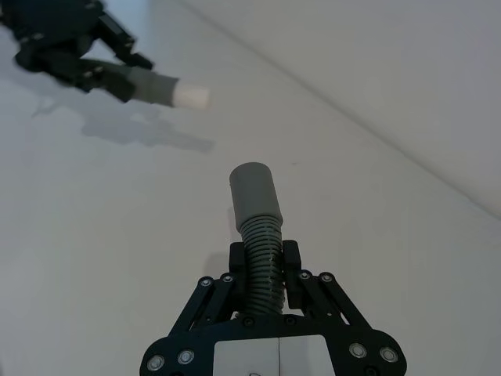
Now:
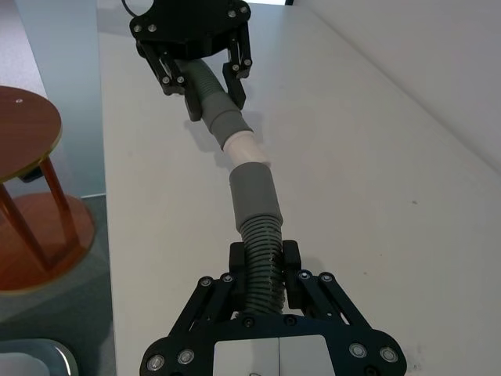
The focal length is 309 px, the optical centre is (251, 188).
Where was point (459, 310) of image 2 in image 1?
[332, 241]
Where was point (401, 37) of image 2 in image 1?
[234, 19]
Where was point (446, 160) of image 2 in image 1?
[297, 121]
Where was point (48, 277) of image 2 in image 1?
out of view
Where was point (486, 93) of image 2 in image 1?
[313, 57]
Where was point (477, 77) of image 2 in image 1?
[303, 45]
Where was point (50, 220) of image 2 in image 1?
out of view
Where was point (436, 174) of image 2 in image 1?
[291, 134]
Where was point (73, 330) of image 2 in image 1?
out of view
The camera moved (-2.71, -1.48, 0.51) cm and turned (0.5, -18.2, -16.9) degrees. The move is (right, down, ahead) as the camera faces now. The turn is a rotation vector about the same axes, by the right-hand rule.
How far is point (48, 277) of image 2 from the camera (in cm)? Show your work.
Same point in image 1: out of view, so can't triangulate
Estimated depth ≈ 83.4 cm
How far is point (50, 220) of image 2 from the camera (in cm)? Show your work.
Same point in image 1: out of view, so can't triangulate
Estimated depth ≈ 93.5 cm
